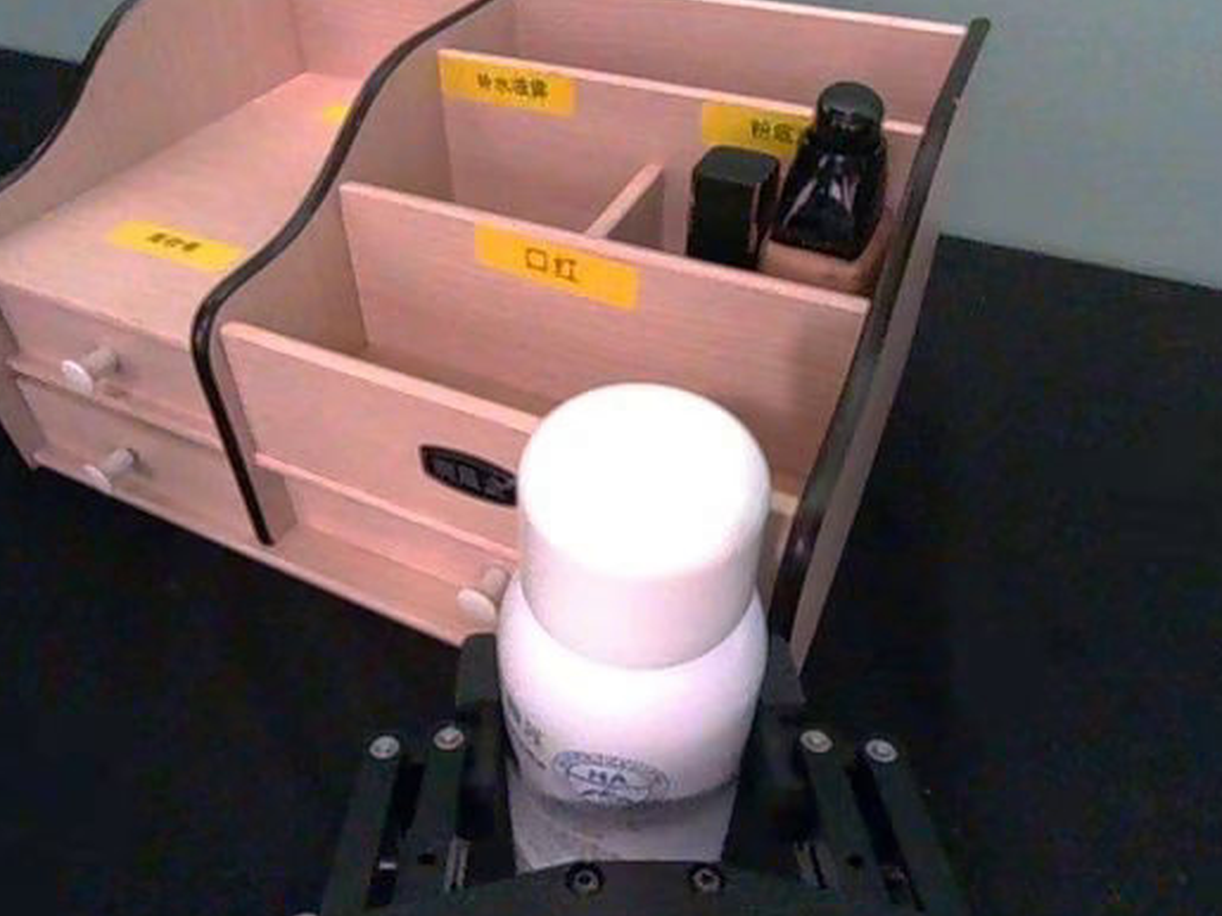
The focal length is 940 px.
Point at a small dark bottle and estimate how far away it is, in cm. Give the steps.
Position in the image: (829, 212)
Opposite edges: (818, 250), (860, 84)
Size in pixels = sqrt((860 - 818)**2 + (250 - 84)**2) = 171 px
Physical size ~ 4.2 cm
Distance = focal length * physical size / size in pixels = 940 * 4.2 / 171 = 23.1 cm
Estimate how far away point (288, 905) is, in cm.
22.0
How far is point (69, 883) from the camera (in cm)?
22.5
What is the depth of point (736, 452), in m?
0.120
